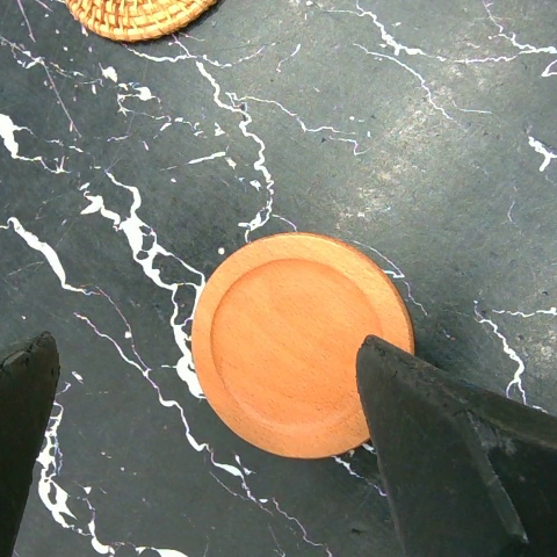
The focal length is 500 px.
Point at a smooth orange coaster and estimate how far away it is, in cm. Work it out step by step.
Location: (296, 298)
Endpoints: (246, 440), (346, 245)
Size in pixels = √((346 - 246)² + (440 - 245)²) = 219 px
Physical size ≈ 8.9 cm
Distance = focal length × physical size / size in pixels = 500 × 8.9 / 219 = 20.3 cm
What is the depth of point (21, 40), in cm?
25.6
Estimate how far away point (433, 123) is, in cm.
18.4
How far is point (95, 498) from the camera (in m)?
0.25
